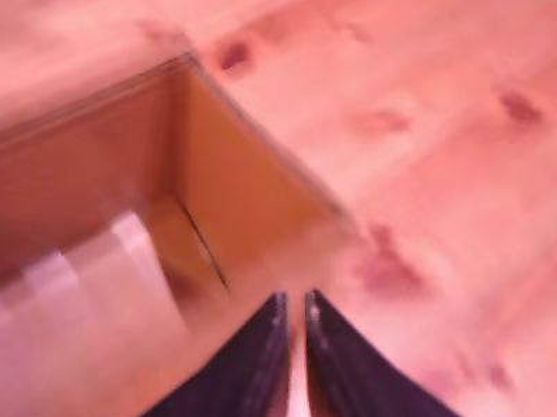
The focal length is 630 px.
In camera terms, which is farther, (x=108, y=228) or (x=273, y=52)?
(x=273, y=52)

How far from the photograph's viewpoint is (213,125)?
279mm

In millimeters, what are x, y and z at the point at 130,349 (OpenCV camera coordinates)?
(-72, 69, 314)

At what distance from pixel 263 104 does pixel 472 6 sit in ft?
0.753

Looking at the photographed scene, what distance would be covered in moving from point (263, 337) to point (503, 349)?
0.310 m

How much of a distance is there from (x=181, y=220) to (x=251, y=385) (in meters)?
0.265

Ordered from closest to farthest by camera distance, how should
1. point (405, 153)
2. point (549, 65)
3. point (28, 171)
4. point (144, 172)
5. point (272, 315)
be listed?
point (272, 315)
point (28, 171)
point (144, 172)
point (405, 153)
point (549, 65)

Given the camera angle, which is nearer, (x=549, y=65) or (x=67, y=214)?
(x=67, y=214)

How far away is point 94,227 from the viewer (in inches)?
13.14

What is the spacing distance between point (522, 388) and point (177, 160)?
23.3 cm

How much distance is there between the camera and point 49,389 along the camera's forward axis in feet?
0.983

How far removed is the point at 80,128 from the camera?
10.50 inches

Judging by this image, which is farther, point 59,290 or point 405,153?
point 405,153

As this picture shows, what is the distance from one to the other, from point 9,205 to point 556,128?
0.396m

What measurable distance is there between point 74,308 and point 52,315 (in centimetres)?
1.1

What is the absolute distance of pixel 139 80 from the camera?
265 mm

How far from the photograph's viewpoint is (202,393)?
8.8cm

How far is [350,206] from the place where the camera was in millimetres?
423

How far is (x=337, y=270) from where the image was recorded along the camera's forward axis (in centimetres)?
39.6

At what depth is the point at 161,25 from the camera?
497 millimetres

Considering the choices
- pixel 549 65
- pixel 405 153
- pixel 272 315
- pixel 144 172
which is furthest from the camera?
pixel 549 65

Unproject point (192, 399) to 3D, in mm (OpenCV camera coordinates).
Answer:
(-12, 26, 87)

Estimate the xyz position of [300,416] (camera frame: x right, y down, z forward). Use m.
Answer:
(0.011, 0.111, 0.345)
